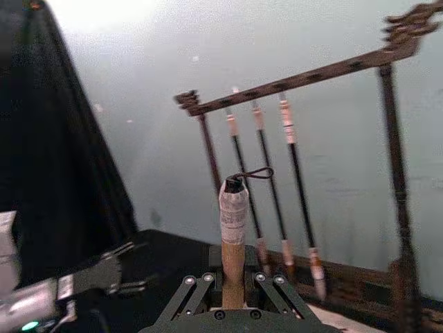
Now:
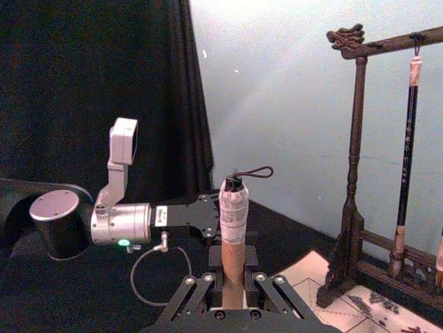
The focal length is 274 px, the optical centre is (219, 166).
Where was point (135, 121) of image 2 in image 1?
[12, 213]
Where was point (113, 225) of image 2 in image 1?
[12, 313]
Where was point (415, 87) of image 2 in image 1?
[234, 136]
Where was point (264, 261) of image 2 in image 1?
hidden
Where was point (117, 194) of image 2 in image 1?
[8, 284]
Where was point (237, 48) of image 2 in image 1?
[125, 101]
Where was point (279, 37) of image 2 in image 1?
[155, 90]
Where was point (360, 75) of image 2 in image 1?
[203, 128]
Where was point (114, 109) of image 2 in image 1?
[13, 181]
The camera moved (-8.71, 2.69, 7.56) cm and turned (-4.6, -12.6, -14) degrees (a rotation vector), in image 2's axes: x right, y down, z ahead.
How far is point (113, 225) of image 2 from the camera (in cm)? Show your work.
In image 1: (12, 313)
Lens distortion: small
With the camera's turn undone = (12, 313) rotated by (4.6, 12.6, 14) degrees = (77, 231)
Parallax in x = 77 - 113 = -36 px
Pixels from centre = 77 - 219 = -142 px
Depth = (focal length * move right - pixels from centre * move ahead) / parallax = (274 * (-8.71) - (-142) * 7.56) / (-36) = (-2386.54 - (-1073.52)) / (-36) = -1313.02 / (-36) = 36.5 cm
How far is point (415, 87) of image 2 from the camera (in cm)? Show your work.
In image 1: (234, 136)
Lens distortion: small
With the camera's turn undone = (234, 136) rotated by (4.6, 12.6, 14) degrees = (306, 124)
Parallax in x = 306 - 415 = -109 px
Pixels from centre = 306 - 219 = 87 px
Depth = (focal length * move right - pixels from centre * move ahead) / parallax = (274 * (-8.71) - 87 * 7.56) / (-109) = (-2386.54 - 657.72) / (-109) = -3044.26 / (-109) = 27.9 cm
